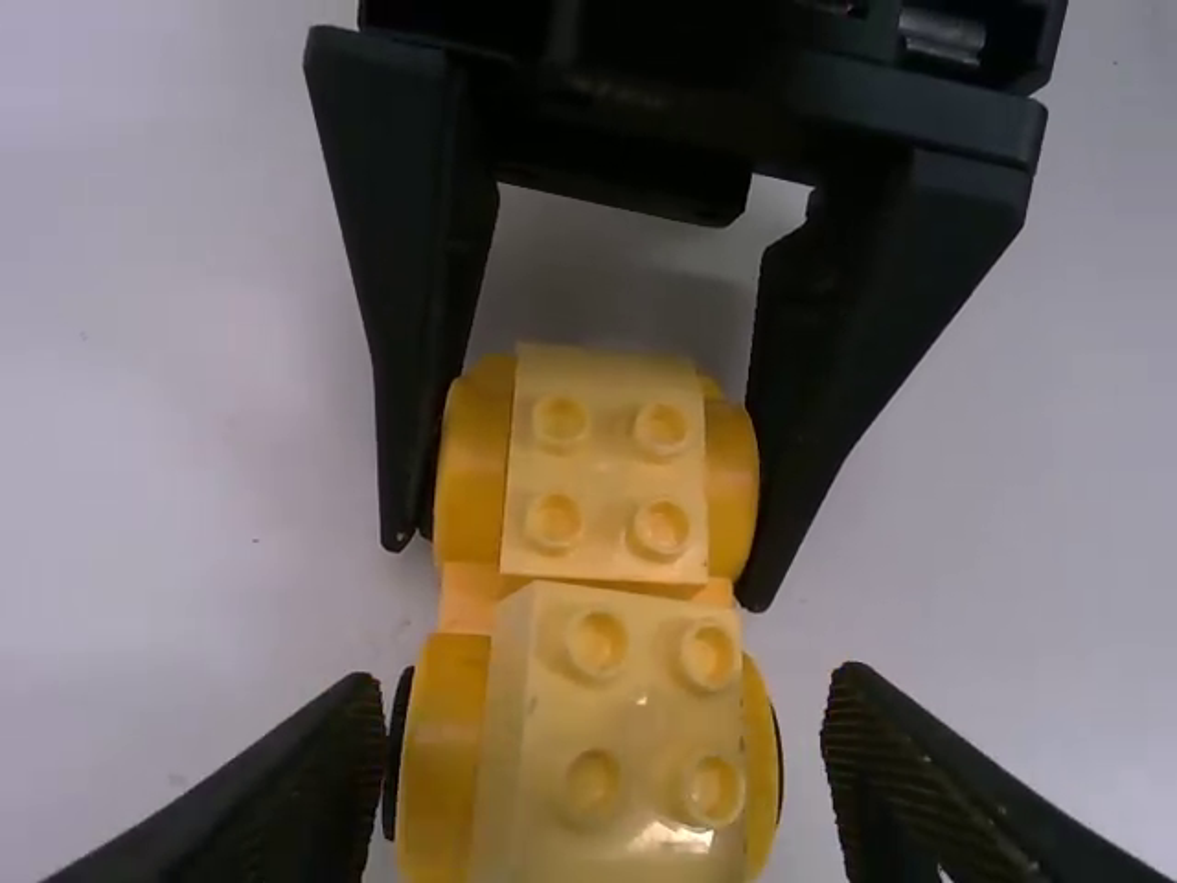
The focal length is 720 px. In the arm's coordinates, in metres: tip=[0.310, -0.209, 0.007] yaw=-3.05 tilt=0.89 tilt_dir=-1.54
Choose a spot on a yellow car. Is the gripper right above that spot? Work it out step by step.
Yellow car: pixel (648, 810)
Spot straight below the gripper: (607, 709)
Gap right in the picture ≈ 0.006 m
Gap up in the picture ≈ -0.013 m
Picture right, in the arm's axes = (cos(yaw), sin(yaw)) = (cos(-3.05), sin(-3.05)) = (-0.996, -0.091)
Picture up, in the arm's axes = (-sin(yaw), cos(yaw)) = (0.091, -0.996)
Move = gap right × picture right + gap up × picture up = 0.006 × (-0.996, -0.091) + (-0.013) × (0.091, -0.996) = (-0.007, 0.012) m
Target = tip + move = (0.310, -0.209) + (-0.007, 0.012) = (0.303, -0.197) m
Distance to move = √((-0.007)² + 0.012²) = 0.014 m
Lined up (within 0.02 m)? 0.014 < 0.02, so yes
